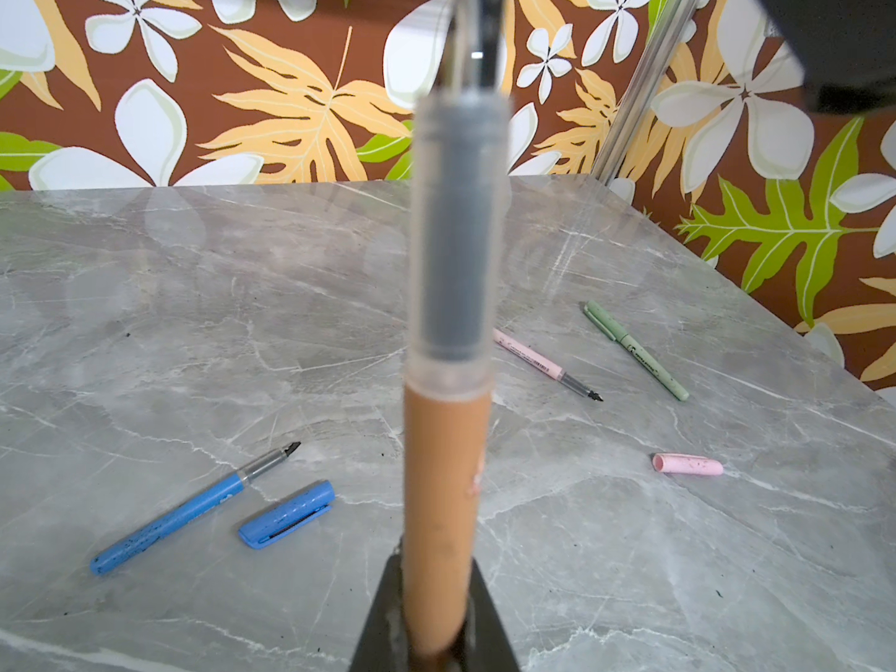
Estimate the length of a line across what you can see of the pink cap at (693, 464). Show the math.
True size ≈ 6.2 cm
Edge pixels: (652, 462), (722, 466)
Size in the image = √((722 - 652)² + (466 - 462)²) = 70 px
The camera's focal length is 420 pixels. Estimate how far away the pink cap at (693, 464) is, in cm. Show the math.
Depth = focal length · true size / size in the image = 420 · 6.2 / 70 = 37.2 cm
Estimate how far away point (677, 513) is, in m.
0.323
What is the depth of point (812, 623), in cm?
28.5
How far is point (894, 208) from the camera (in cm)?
48.6
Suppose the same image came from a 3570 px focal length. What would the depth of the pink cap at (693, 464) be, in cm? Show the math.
Depth = focal length · true size / size in the image = 3570 · 6.2 / 70 = 316.2 cm
